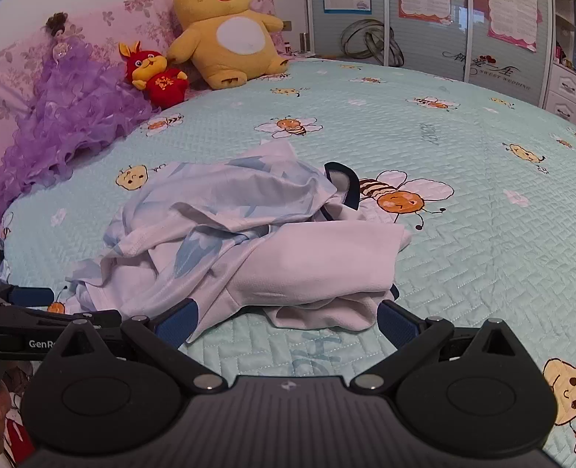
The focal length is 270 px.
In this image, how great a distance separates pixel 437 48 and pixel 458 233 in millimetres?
2089

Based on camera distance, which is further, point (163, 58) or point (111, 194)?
point (163, 58)

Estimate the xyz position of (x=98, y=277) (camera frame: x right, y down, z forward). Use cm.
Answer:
(-20.9, 4.7, 24.8)

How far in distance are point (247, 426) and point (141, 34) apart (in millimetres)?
1245

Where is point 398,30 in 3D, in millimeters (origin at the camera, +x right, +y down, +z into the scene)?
(855, -1593, 1576)

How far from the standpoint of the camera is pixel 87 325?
0.071m

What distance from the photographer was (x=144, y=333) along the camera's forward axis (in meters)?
0.076

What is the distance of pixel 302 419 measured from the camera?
0.147ft

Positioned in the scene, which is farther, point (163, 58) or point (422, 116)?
point (163, 58)

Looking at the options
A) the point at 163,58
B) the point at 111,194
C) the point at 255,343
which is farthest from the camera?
the point at 163,58

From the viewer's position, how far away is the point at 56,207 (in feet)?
1.387

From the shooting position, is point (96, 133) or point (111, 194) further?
point (96, 133)

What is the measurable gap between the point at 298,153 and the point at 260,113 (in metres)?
0.256

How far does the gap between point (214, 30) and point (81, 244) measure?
0.958 metres

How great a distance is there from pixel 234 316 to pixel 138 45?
1.101m

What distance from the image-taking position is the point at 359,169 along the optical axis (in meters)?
0.412

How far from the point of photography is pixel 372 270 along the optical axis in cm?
22.1

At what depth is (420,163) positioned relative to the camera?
1.369ft

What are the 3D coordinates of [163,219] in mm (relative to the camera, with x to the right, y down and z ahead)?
(-133, -16, 272)

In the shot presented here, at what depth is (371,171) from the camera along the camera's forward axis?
1.335ft

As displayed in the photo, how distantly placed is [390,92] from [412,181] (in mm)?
551

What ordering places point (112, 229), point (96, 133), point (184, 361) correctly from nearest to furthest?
point (184, 361) < point (112, 229) < point (96, 133)

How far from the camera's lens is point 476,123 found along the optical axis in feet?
1.875
